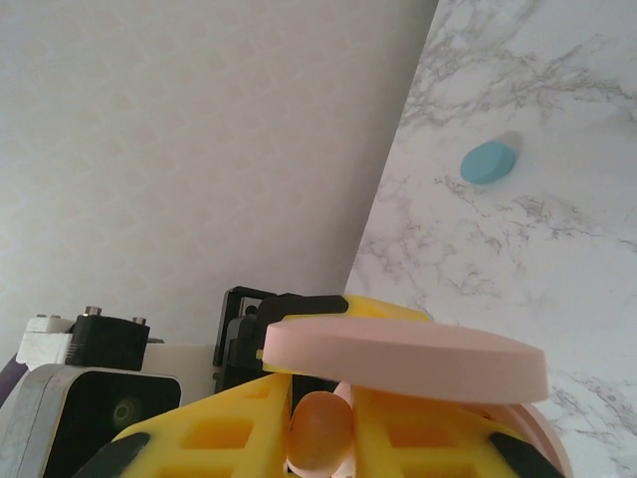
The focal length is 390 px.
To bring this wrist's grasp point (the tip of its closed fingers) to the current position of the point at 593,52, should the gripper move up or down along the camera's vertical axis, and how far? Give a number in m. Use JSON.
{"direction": "up", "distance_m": 0.217}

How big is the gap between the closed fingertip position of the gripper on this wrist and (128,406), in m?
0.067

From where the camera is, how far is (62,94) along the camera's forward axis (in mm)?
522

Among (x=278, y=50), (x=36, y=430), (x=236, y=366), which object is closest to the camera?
(x=36, y=430)

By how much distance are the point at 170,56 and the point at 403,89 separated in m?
0.406

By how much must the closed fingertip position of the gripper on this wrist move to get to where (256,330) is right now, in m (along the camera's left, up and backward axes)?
(0.025, 0.001, -0.055)

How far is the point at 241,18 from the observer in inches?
23.15

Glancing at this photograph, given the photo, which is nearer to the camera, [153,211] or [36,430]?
[36,430]

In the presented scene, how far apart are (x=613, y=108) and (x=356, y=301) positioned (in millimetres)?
363

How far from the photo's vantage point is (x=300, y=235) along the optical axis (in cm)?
71.7

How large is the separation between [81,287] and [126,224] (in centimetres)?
12.0

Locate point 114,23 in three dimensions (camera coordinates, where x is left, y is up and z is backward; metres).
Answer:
(0.281, 0.295, -0.527)

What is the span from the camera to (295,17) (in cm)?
61.8

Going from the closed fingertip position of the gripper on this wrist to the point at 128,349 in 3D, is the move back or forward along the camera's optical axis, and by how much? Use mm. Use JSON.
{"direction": "forward", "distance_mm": 39}

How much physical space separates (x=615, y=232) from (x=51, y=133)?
664 millimetres

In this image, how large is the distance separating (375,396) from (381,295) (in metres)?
0.533

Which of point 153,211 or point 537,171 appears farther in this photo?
point 153,211

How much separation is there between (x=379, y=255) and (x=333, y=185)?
6.63 inches

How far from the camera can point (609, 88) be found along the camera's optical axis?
1.157ft

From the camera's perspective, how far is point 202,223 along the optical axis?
642mm

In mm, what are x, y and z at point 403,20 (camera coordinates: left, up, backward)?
(-149, 389, -688)

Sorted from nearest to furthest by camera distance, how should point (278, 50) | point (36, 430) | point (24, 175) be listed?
point (36, 430)
point (24, 175)
point (278, 50)

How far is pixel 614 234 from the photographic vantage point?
0.323 metres

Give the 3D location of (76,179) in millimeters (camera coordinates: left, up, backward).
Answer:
(350, 85, -554)

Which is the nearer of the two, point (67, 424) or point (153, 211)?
point (67, 424)

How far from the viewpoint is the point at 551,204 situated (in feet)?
1.247

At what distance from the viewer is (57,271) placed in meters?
0.575
